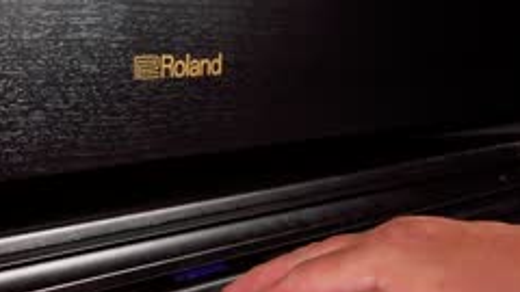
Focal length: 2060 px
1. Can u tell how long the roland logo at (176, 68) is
about 0.049 meters
